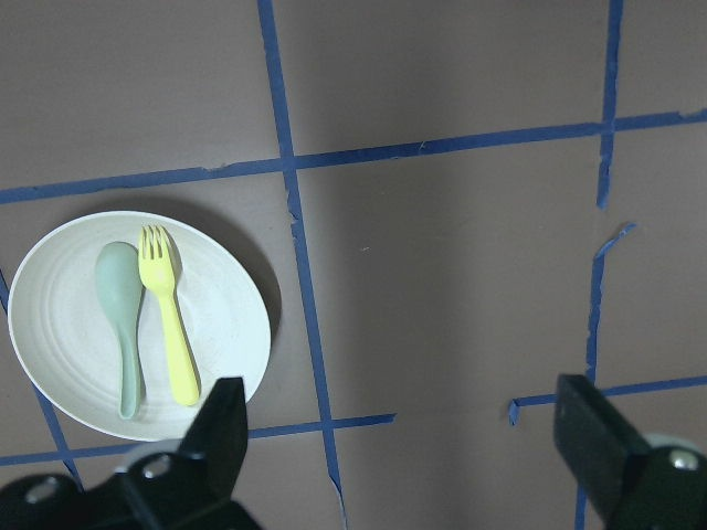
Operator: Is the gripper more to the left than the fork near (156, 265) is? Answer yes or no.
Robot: no
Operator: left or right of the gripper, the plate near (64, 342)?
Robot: left
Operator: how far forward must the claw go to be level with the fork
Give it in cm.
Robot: 22.7 centimeters
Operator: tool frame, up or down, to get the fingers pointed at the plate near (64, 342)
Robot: down
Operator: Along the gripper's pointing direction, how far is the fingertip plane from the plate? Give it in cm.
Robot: 24.8 centimeters
